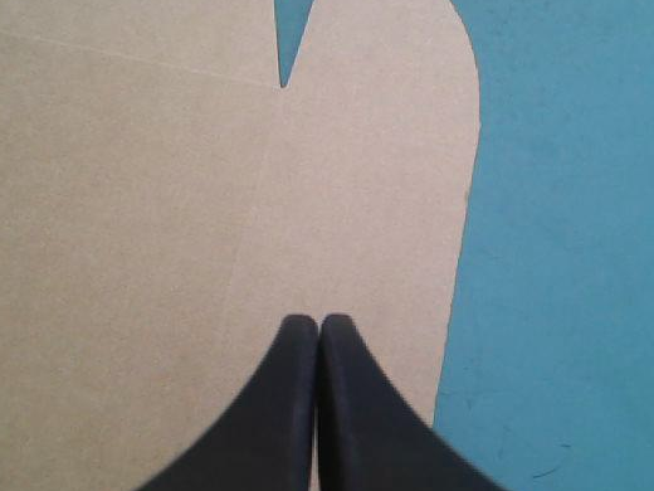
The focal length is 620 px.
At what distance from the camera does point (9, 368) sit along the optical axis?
27.7 centimetres

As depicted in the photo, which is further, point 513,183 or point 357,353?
point 513,183

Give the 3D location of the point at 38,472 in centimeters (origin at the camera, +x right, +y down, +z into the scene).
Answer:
(-12.1, 9.4, 26.7)

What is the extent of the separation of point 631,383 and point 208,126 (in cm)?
22.5

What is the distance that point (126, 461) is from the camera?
26.9 centimetres

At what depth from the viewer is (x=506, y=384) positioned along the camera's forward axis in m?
0.28

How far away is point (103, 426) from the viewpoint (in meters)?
0.27

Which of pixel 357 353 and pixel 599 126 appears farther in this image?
pixel 599 126

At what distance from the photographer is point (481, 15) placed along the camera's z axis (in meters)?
0.32

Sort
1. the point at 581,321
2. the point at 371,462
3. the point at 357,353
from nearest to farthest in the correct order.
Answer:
the point at 371,462
the point at 357,353
the point at 581,321

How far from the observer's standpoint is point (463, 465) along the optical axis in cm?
7.5

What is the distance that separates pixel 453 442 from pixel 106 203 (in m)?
0.19

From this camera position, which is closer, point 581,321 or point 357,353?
point 357,353

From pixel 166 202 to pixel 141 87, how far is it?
0.06m

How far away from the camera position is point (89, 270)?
0.29 metres

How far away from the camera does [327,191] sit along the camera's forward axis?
29.7cm

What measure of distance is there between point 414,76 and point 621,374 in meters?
0.17

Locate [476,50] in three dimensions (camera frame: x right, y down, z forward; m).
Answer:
(0.076, -0.099, 0.314)

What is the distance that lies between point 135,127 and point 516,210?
0.621 ft

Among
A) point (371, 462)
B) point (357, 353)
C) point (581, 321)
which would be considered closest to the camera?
point (371, 462)

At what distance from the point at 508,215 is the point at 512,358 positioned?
0.213ft

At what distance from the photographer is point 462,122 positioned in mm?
305

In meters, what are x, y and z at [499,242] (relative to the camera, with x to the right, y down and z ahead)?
(0.080, -0.002, 0.292)
